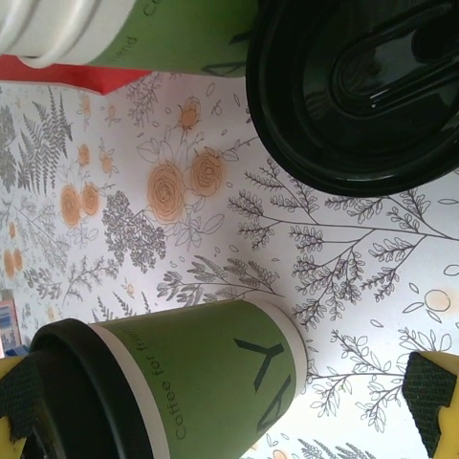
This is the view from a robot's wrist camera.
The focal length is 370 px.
**Question:** Suppose two copies of the loose black disc near (379, 86) slid sideways at the same speed in opposite directions. Which way, right or left, is the one that exits the photo last going?
**Answer:** left

**Question:** Which of the coffee near (197, 378) or the loose black disc near (379, 86) survives longer if the picture is cropped upward from its bottom?
**Answer:** the loose black disc

**Question:** For someone facing the camera, would it be right to tell them the coffee near (197, 378) is on their right compared to the loose black disc near (379, 86)?
**Answer:** yes

